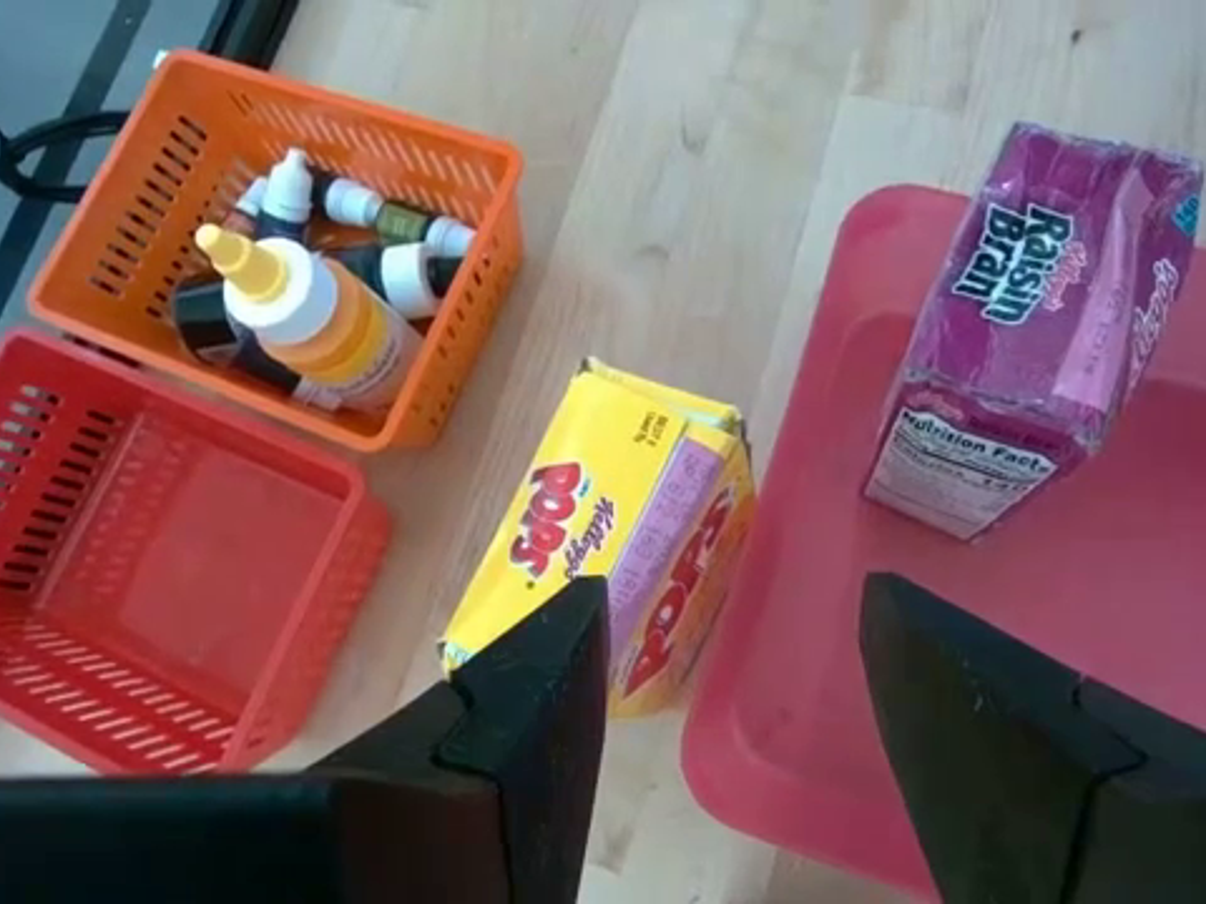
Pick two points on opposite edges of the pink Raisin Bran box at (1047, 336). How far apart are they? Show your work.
Real size ≈ 4.5 cm
Opposite edges: (935, 286), (1137, 376)
Size in pixels = √((1137 − 935)² + (376 − 286)²) = 221 px
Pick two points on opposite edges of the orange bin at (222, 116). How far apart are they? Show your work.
Real size ≈ 15.0 cm
Opposite edges: (106, 162), (491, 322)
Size in pixels = √((491 − 106)² + (322 − 162)²) = 417 px
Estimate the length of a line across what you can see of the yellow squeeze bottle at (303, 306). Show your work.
Real size ≈ 3.2 cm
Opposite edges: (266, 351), (337, 266)
Size in pixels = √((337 − 266)² + (351 − 266)²) = 111 px
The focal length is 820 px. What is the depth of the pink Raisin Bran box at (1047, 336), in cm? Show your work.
Depth = focal length × real size ÷ size in pixels = 820 × 4.5 ÷ 221 = 16.7 cm
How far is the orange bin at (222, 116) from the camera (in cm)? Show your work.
Depth = focal length × real size ÷ size in pixels = 820 × 15.0 ÷ 417 = 29.5 cm
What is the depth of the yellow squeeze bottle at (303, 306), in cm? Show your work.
Depth = focal length × real size ÷ size in pixels = 820 × 3.2 ÷ 111 = 23.6 cm
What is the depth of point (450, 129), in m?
0.274
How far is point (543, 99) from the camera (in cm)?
33.8
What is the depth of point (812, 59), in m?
0.325
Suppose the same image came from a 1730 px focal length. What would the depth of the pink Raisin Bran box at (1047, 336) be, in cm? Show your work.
Depth = focal length × real size ÷ size in pixels = 1730 × 4.5 ÷ 221 = 35.2 cm
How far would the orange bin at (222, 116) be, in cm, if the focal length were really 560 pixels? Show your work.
Depth = focal length × real size ÷ size in pixels = 560 × 15.0 ÷ 417 = 20.1 cm
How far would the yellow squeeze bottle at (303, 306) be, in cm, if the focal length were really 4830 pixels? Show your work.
Depth = focal length × real size ÷ size in pixels = 4830 × 3.2 ÷ 111 = 139.2 cm
